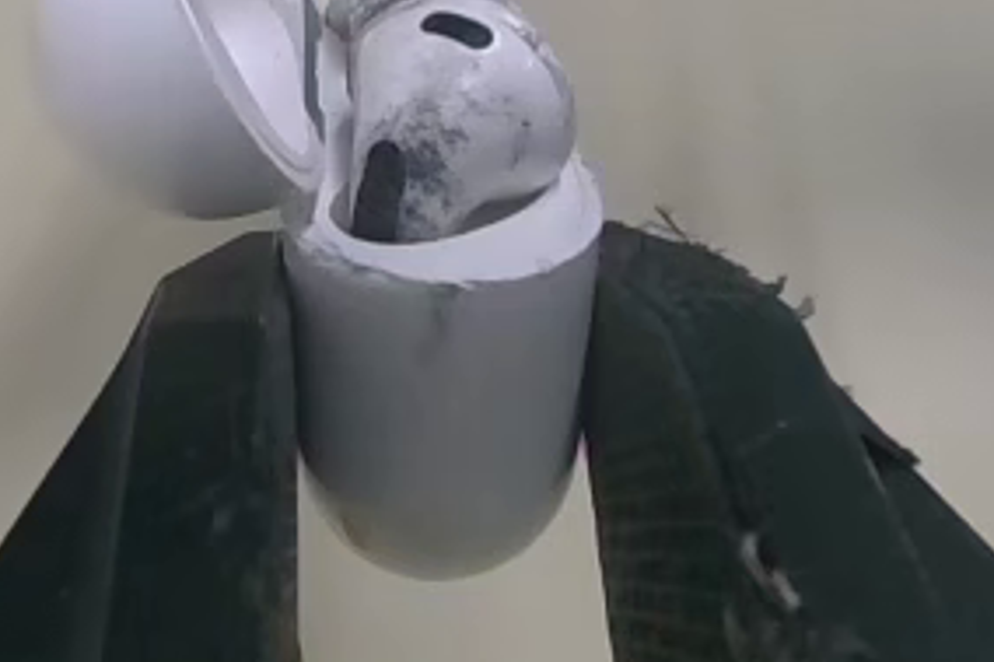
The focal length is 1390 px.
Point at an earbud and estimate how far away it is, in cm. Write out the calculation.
Pixel: (460, 99)
Edges: (355, 117), (572, 117)
Span in the image = 572 - 355 = 217 px
Physical span ≈ 1.4 cm
Depth = focal length · physical span / span in the image = 1390 · 1.4 / 217 = 9.0 cm
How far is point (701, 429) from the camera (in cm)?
6.8
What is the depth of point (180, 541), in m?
0.066
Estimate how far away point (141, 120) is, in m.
0.084
